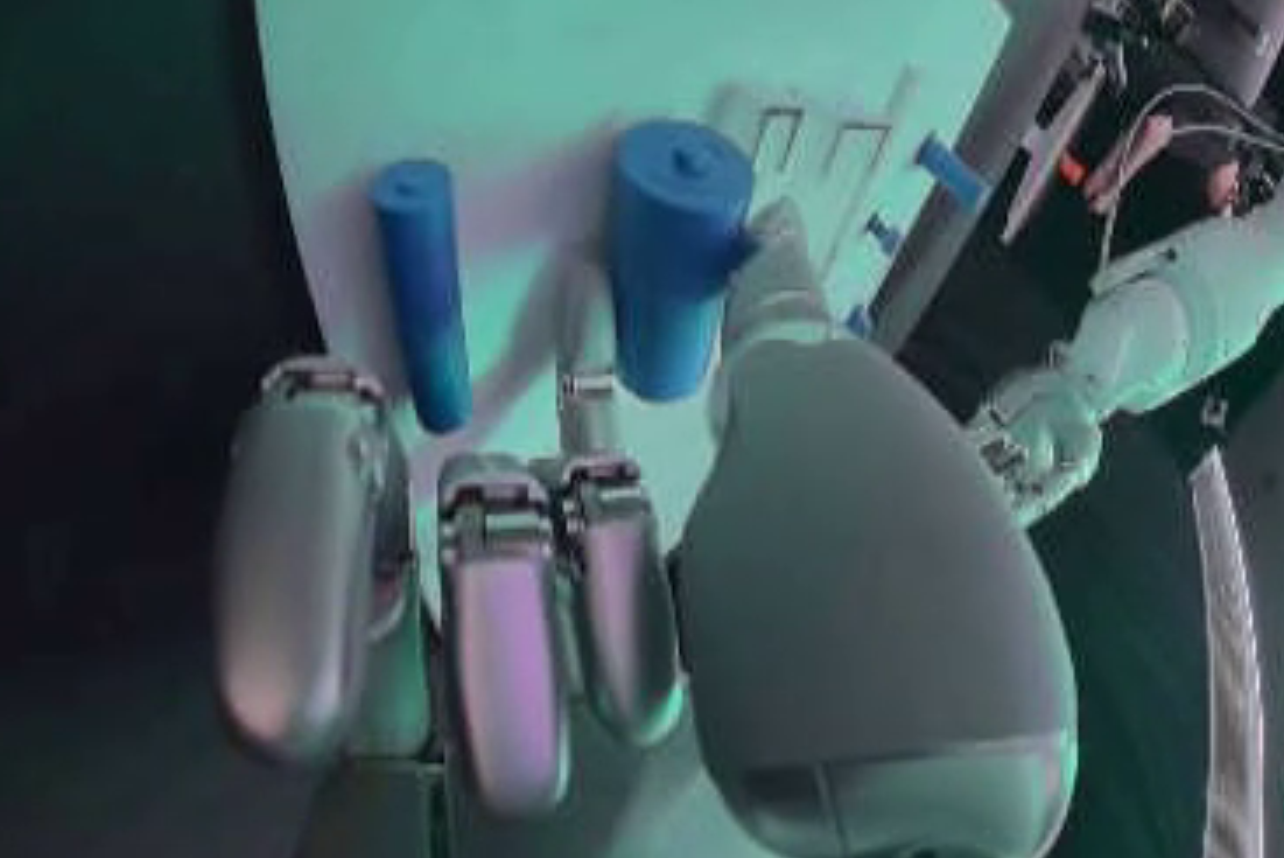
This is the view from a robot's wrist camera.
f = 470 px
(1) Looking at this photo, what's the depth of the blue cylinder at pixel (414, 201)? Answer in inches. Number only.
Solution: 2.7
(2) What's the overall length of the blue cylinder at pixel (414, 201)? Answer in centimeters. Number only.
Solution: 4.9
